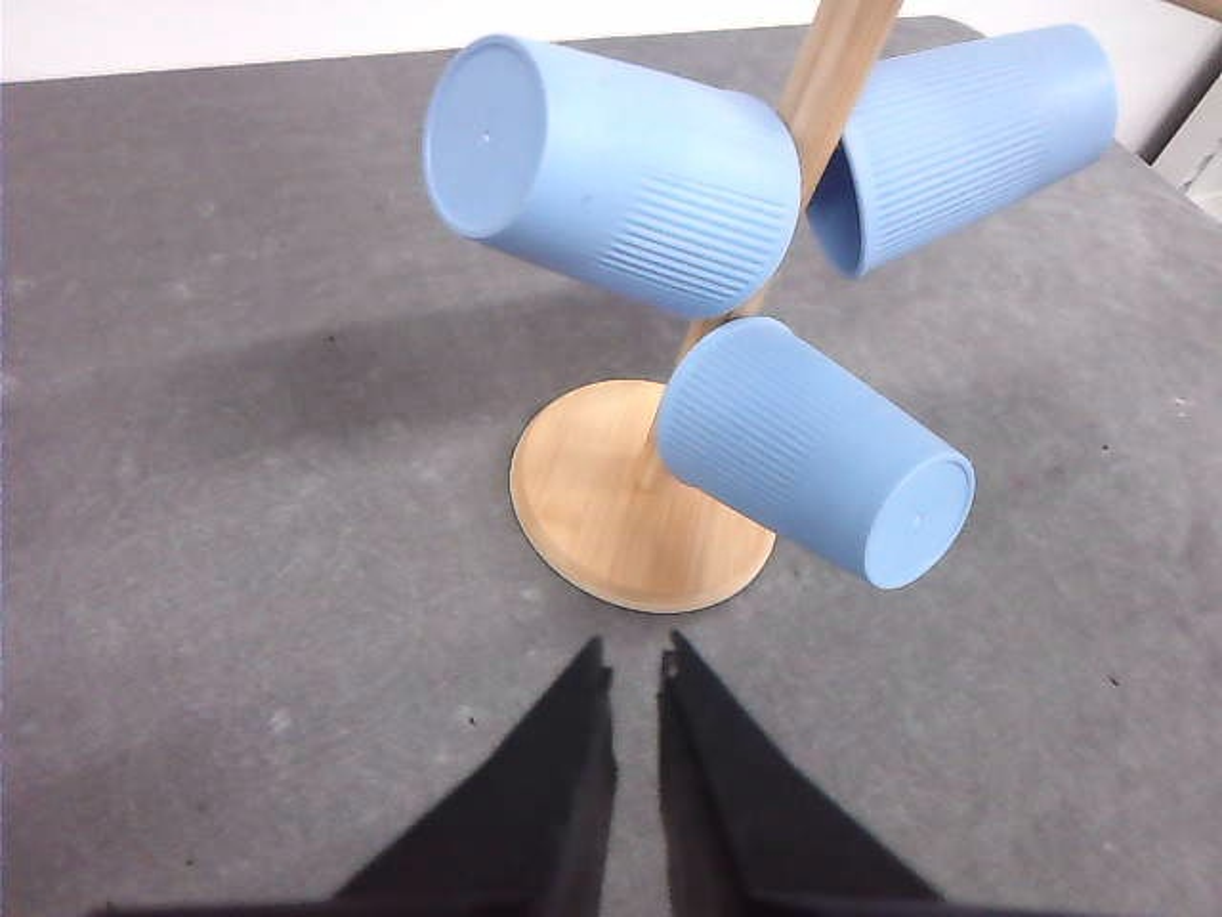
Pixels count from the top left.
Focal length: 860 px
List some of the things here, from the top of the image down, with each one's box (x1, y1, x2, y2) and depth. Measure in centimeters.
1. light blue cup: [808, 25, 1117, 277], 32.7 cm
2. light blue cup: [424, 34, 800, 319], 26.7 cm
3. light blue cup: [657, 317, 974, 588], 32.3 cm

